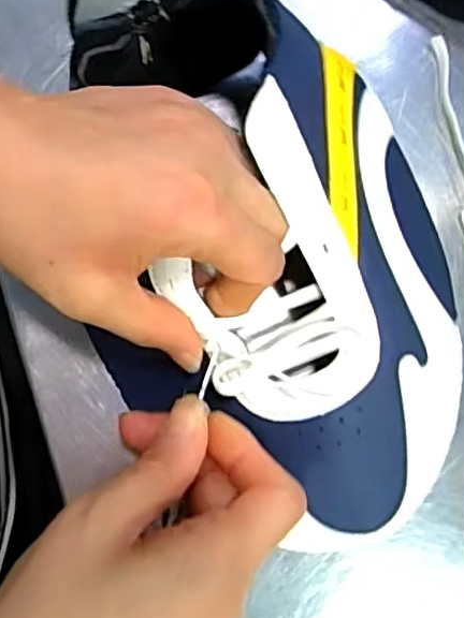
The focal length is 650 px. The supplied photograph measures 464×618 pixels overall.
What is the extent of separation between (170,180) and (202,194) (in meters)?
0.011

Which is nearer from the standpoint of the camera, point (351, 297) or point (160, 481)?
point (160, 481)

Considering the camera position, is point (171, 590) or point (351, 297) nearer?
point (171, 590)

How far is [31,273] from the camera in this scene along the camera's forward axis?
0.205 m

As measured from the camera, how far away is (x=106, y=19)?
9.33 inches

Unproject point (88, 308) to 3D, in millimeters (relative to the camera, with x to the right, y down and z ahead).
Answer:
(-48, 0, 217)

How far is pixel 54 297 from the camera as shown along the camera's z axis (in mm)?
212

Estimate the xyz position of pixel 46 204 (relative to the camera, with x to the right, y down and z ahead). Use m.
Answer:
(-0.056, -0.032, 0.195)

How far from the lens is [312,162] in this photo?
0.238 metres

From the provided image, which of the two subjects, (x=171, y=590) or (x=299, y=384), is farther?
(x=299, y=384)

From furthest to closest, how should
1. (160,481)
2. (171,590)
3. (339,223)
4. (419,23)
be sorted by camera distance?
(419,23) > (339,223) > (160,481) > (171,590)

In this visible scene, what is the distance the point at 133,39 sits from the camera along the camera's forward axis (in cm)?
25.0

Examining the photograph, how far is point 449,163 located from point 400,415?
0.126 m

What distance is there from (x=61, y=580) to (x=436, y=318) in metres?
0.173

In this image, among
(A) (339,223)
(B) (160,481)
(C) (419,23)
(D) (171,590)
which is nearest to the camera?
(D) (171,590)

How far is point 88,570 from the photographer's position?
19.4 centimetres

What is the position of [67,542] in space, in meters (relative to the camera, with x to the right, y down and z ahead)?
(-0.050, 0.070, 0.201)

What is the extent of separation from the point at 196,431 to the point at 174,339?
0.034 meters

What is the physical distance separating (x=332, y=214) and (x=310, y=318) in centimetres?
4.0

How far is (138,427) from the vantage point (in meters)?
0.253

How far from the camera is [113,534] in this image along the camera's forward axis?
0.205 m

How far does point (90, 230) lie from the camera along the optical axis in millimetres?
199

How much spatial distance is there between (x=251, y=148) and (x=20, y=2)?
0.200m
